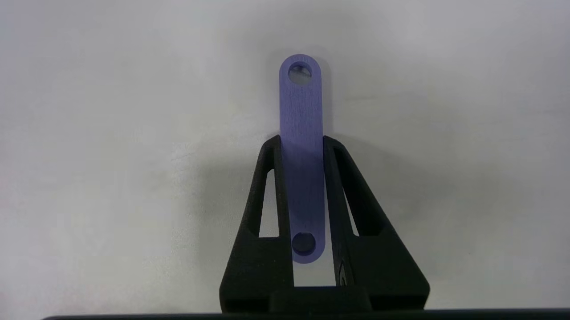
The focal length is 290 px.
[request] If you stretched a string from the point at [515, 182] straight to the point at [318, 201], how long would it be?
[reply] 9.2cm.
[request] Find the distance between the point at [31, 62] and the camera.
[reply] 13.3cm.
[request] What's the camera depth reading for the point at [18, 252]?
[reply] 13.1cm.
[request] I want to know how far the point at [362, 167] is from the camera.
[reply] 13.0cm.
